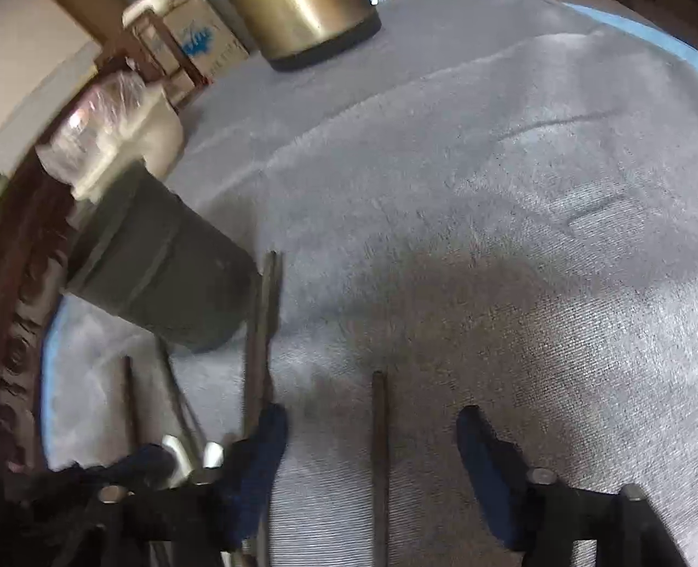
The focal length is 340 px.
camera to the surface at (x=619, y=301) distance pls 105 mm
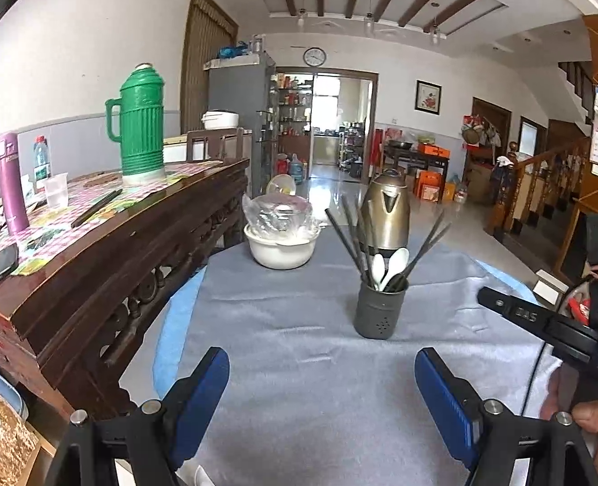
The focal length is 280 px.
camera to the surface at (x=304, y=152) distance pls 4523 mm
